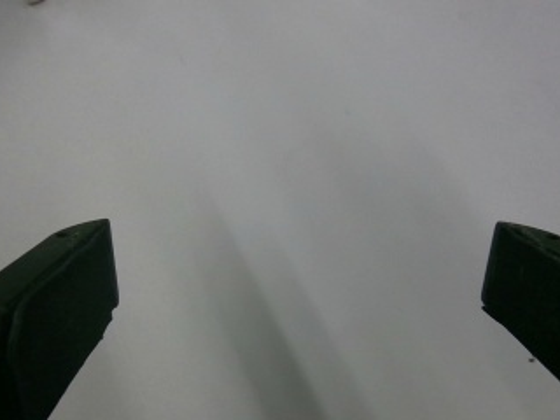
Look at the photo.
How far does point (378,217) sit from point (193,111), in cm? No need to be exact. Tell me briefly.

Best guess: 10 cm.

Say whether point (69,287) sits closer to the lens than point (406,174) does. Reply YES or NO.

YES

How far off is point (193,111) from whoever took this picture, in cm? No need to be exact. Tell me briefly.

Roughly 19 cm.

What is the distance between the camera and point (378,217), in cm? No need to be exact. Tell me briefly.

Maybe 18 cm.

